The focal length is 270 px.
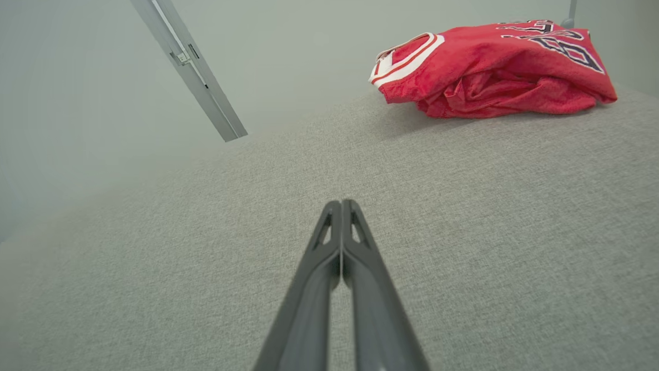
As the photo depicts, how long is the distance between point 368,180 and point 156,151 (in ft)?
2.59

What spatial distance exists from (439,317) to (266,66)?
70.9 cm

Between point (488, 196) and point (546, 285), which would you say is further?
point (488, 196)

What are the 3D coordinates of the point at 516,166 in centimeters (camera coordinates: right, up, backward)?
(15.0, 1.5, -21.7)

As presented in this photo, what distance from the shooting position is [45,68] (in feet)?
2.13

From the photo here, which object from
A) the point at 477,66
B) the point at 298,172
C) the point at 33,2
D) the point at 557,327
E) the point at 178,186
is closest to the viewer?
the point at 557,327

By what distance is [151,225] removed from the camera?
0.32 meters

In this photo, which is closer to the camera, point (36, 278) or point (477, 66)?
point (477, 66)

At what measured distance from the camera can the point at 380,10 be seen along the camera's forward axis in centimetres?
66.0

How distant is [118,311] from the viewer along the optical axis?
23.7 cm

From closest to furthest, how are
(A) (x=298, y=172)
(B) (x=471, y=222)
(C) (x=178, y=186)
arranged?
(B) (x=471, y=222), (A) (x=298, y=172), (C) (x=178, y=186)

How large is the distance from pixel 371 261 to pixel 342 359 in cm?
11.6

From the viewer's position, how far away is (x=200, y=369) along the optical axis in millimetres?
180

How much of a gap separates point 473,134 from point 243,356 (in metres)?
0.27

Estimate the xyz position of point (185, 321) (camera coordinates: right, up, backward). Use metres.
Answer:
(-0.110, -0.104, -0.208)

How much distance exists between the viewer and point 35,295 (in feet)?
1.00

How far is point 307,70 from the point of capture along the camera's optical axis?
72.6 cm

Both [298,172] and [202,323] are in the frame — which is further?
[298,172]

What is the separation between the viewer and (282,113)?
789 millimetres

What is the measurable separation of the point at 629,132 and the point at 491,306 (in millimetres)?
197

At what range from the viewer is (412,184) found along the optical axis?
236 millimetres

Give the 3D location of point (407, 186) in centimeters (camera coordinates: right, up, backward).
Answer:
(6.7, -0.1, -23.6)

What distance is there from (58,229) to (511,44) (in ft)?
2.17
